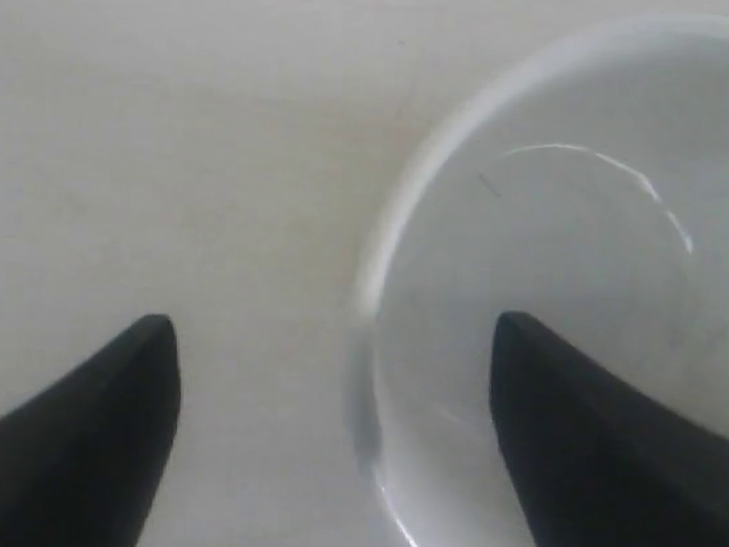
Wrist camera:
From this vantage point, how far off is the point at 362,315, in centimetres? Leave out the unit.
17.2
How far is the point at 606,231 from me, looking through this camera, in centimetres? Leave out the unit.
18.2
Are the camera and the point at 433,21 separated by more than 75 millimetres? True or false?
true
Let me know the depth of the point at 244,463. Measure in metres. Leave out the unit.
0.168
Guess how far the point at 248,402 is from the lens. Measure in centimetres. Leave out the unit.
16.7
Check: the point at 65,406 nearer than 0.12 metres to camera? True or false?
true
